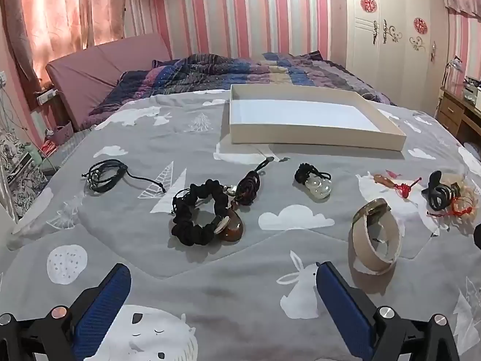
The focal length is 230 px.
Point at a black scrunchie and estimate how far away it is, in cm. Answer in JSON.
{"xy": [190, 234], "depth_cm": 21.0}
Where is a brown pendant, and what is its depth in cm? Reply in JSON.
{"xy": [233, 232], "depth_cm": 21.6}
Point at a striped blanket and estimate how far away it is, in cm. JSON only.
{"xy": [202, 72], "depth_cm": 165.2}
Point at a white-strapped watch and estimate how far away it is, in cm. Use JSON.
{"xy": [377, 211], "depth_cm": 18.9}
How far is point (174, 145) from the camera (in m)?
0.355
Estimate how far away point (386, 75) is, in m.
1.784
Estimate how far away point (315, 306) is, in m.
0.159
